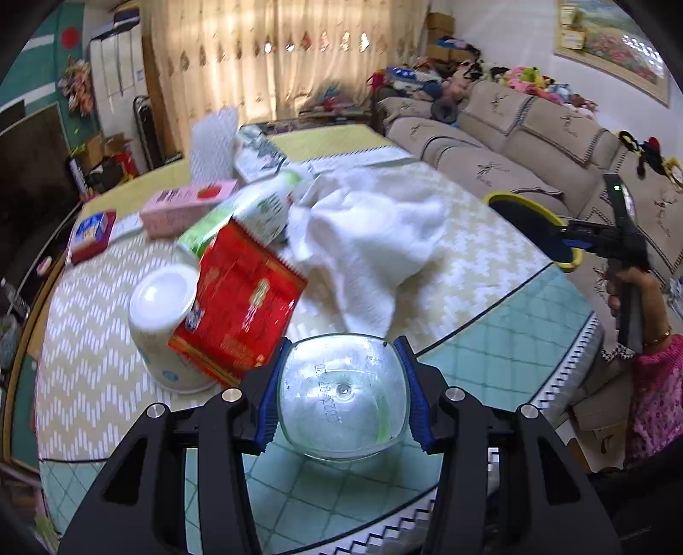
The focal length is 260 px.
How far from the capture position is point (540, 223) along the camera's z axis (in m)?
0.45

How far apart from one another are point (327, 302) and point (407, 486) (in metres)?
0.15

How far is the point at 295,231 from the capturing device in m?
0.21

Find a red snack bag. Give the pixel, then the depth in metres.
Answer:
(241, 303), 0.170 metres

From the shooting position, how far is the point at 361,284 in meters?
0.16

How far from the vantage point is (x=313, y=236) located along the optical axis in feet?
0.63

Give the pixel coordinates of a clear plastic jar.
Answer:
(342, 395)

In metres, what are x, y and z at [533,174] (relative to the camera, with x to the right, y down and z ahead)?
(1.120, -0.616, 1.109)

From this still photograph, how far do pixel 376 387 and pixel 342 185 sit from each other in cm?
18.1

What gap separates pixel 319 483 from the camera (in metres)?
0.12

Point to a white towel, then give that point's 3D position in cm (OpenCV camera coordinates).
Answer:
[367,239], at (1.8, -2.6, 16.0)

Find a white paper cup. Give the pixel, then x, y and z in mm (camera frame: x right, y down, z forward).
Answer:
(164, 325), at (-101, 25, 126)

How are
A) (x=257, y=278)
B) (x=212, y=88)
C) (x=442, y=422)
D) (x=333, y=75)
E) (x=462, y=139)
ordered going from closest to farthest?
(x=442, y=422) → (x=257, y=278) → (x=462, y=139) → (x=212, y=88) → (x=333, y=75)

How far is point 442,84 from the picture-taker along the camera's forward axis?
5.709 feet

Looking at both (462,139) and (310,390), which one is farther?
(462,139)

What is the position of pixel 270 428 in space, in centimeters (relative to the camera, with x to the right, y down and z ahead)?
(-2.2, 4.7, 7.3)

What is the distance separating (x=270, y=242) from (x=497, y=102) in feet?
6.91

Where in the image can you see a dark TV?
(30, 179)

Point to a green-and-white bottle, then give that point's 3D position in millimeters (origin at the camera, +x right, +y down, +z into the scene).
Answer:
(256, 214), at (-69, -57, 208)

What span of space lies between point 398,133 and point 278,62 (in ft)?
5.05

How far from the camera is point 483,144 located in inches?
61.45

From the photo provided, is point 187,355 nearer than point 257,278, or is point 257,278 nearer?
point 187,355

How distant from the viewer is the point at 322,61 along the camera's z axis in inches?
78.07
